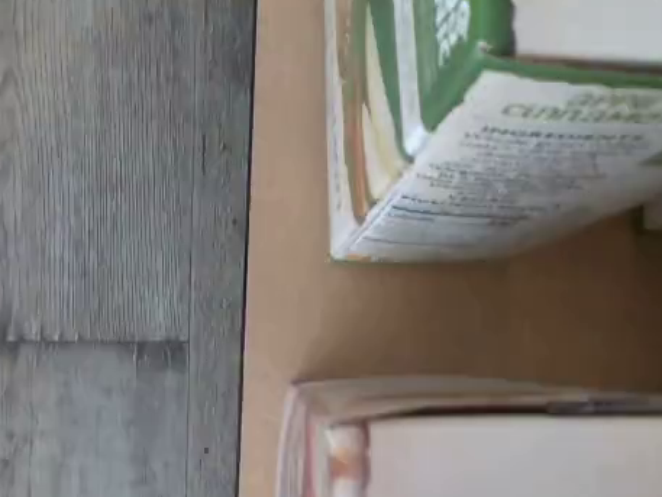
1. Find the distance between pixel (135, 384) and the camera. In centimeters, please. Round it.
37 cm
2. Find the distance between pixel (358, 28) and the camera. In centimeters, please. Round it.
20 cm
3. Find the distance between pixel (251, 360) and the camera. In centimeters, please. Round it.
30 cm
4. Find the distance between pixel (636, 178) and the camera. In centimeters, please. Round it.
17 cm
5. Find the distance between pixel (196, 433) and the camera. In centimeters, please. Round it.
37 cm
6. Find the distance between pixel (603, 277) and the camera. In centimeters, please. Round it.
31 cm
